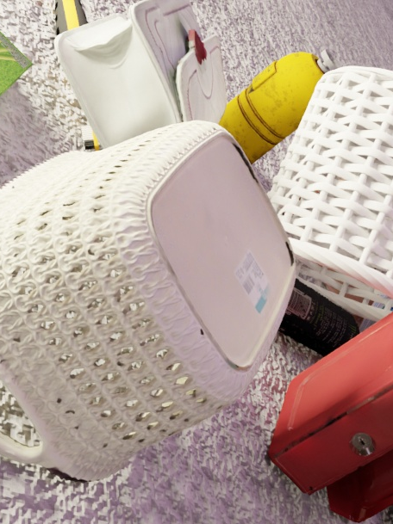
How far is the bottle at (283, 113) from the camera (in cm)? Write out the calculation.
Edge pixels: (234, 138), (331, 57)
True span ≈ 13.8 cm
Span in the image = √((331 - 234)² + (138 - 57)²) = 126 px
Focal length ≈ 790 px
Depth = focal length · true span / span in the image = 790 · 13.8 / 126 = 86.5 cm
